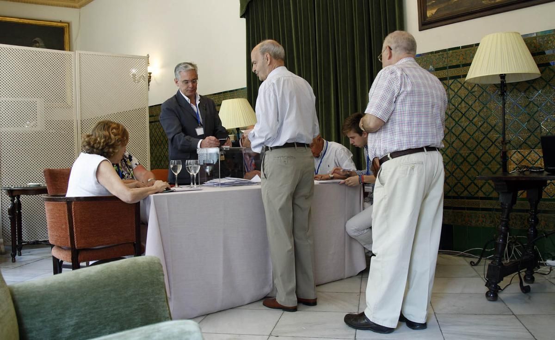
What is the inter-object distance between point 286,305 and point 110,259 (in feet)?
3.70

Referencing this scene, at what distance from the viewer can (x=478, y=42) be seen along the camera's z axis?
4332 mm

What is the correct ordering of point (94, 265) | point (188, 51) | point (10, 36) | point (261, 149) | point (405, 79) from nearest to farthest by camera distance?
1. point (94, 265)
2. point (405, 79)
3. point (261, 149)
4. point (188, 51)
5. point (10, 36)

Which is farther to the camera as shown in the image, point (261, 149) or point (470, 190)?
point (470, 190)

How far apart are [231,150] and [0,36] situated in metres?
7.65

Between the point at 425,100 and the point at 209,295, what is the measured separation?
66.7 inches

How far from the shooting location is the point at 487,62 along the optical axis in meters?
3.82

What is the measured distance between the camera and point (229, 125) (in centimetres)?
564

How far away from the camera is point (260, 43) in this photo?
303 centimetres

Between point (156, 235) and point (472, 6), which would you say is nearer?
point (156, 235)

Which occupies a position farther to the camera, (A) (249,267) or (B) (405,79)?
(A) (249,267)

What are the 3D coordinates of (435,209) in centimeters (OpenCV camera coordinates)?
(85, 22, 256)

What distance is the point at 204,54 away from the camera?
7129 millimetres

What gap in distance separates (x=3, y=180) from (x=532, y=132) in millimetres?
5637

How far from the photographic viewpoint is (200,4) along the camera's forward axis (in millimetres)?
7133

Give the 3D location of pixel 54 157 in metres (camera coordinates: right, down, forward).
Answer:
(-2.73, -0.16, 5.81)

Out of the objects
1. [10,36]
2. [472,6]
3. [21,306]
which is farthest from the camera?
[10,36]

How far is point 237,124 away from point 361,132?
7.28ft

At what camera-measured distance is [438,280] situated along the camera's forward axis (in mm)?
3635

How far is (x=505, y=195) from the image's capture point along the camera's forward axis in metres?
3.10

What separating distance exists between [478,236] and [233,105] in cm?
306

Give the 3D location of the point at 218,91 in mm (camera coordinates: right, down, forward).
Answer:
(-855, -1146, 6930)

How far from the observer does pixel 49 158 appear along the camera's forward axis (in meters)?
5.79
